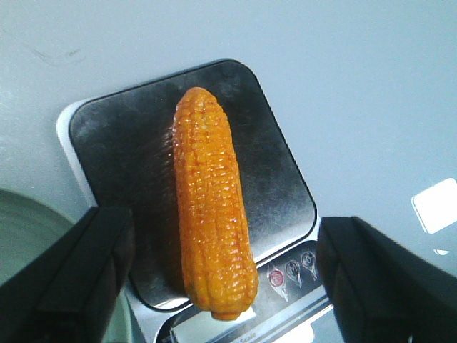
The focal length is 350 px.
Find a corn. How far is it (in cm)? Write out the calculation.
Location: (219, 271)
Opposite edges: (187, 92), (228, 319)
Size in the image = √((228 − 187)² + (319 − 92)²) = 231 px
True size ≈ 13.2 cm
Depth = focal length × true size / size in the image = 350 × 13.2 / 231 = 20.0 cm
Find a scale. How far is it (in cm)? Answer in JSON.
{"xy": [115, 136], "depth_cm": 22.2}
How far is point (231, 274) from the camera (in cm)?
18.6
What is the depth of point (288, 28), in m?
0.329
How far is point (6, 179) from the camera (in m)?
0.232
